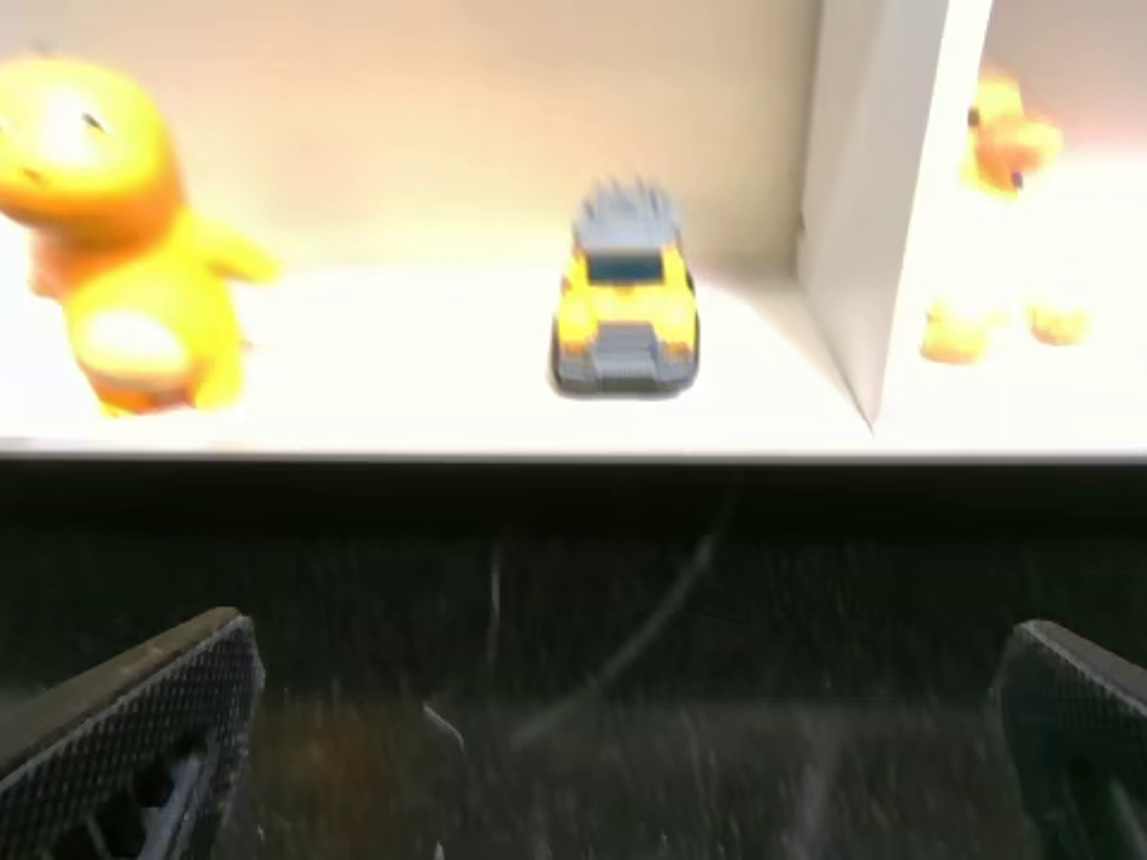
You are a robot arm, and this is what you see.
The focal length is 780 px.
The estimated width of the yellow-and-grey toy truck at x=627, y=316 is 6 centimeters.
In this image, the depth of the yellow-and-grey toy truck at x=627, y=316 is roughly 31 centimeters.
